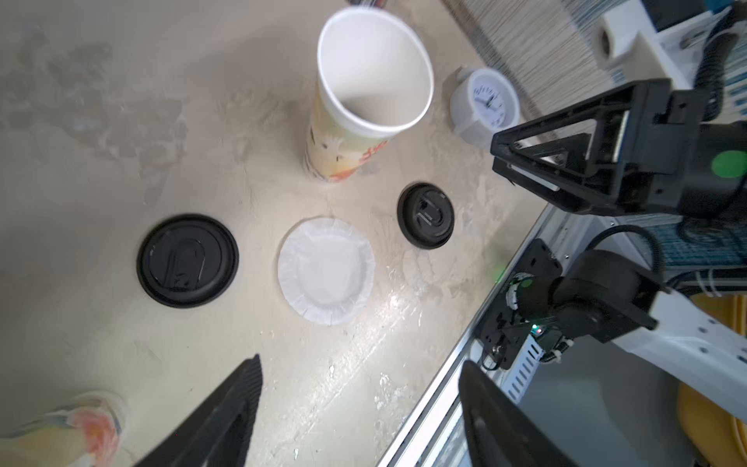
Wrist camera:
hand lateral shift for the white clock (cm)	right by 20
forward distance from the jaw tips along the approach axis to the white clock (cm)	39
EE vertical move in image to aim at the white clock	up
